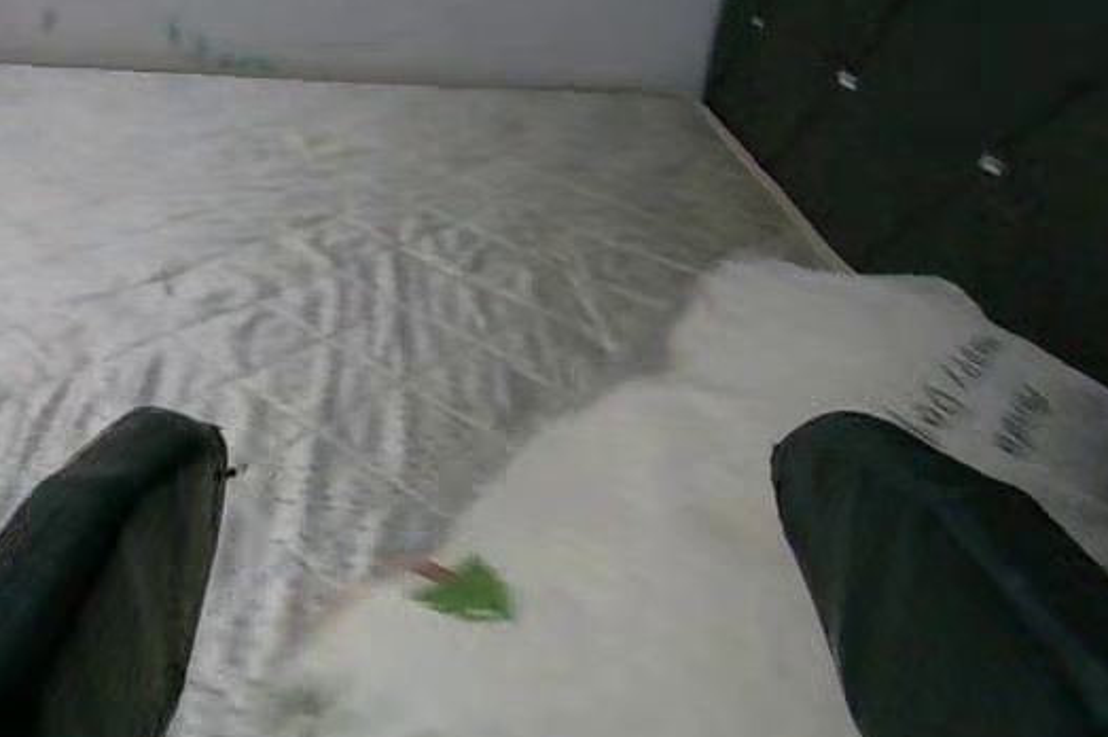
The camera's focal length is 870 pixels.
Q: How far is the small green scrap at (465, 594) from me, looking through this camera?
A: Estimated at 39.6 centimeters.
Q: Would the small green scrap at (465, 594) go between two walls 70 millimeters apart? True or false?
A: true
